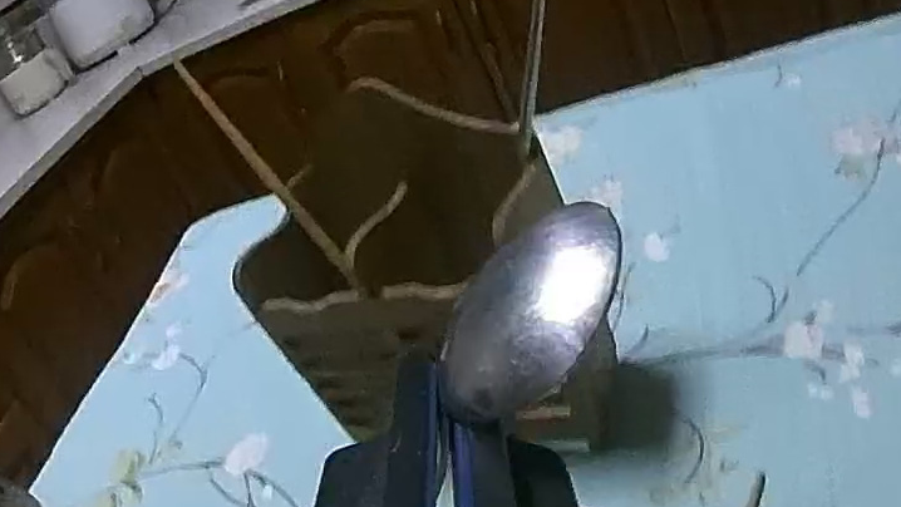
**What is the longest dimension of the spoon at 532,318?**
around 0.036 meters

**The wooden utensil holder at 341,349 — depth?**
around 0.364 meters

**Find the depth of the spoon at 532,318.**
around 0.105 meters

